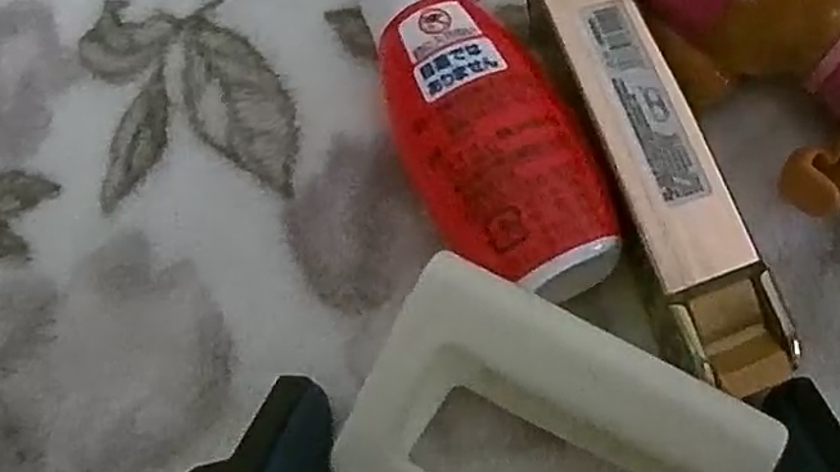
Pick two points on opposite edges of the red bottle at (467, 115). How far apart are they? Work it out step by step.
Physical span ≈ 2.6 cm
Endpoints: (400, 153), (544, 74)
Span in pixels = √((544 − 400)² + (153 − 74)²) = 164 px
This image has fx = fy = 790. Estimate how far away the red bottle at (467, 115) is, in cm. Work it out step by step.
Distance = focal length × physical span ÷ span in pixels = 790 × 2.6 ÷ 164 = 12.5 cm
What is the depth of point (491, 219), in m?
0.11
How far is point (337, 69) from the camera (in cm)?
14.4
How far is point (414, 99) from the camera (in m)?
0.12
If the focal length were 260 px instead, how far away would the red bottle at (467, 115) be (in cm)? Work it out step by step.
Distance = focal length × physical span ÷ span in pixels = 260 × 2.6 ÷ 164 = 4.1 cm
